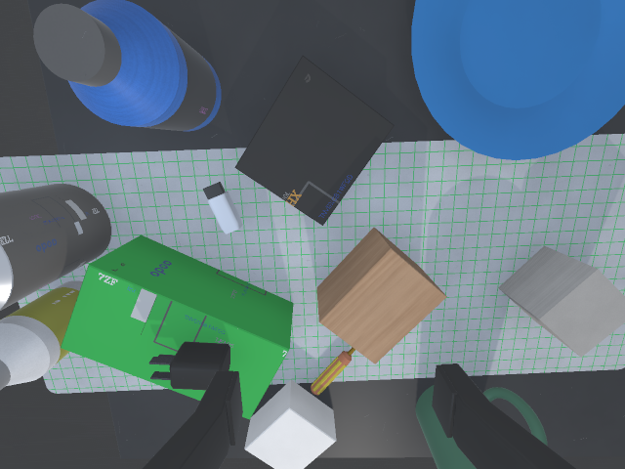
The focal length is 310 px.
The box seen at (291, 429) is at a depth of 31 cm.
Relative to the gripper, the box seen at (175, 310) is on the left.
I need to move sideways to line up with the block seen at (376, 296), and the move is 4 cm to the right.
